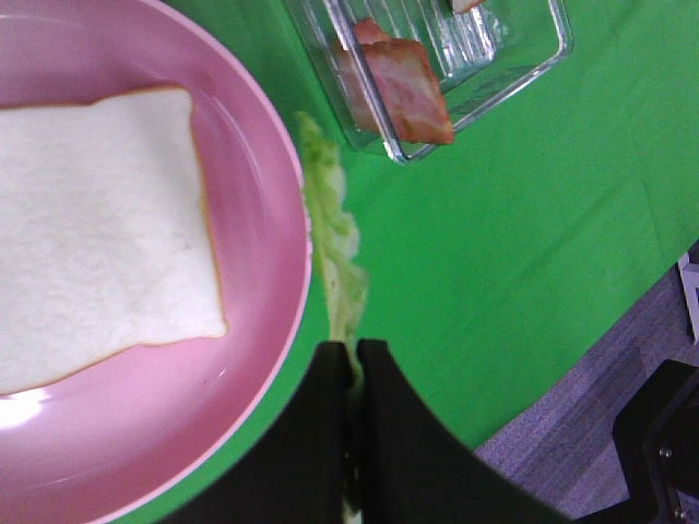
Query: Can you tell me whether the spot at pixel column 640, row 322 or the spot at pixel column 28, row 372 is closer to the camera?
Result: the spot at pixel column 28, row 372
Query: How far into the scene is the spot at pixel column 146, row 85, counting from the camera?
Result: 21.8 cm
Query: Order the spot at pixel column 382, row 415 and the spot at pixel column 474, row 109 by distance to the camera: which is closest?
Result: the spot at pixel column 382, row 415
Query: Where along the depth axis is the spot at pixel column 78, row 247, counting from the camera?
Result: 20.0 cm
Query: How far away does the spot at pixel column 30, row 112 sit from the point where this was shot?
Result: 19.0 cm
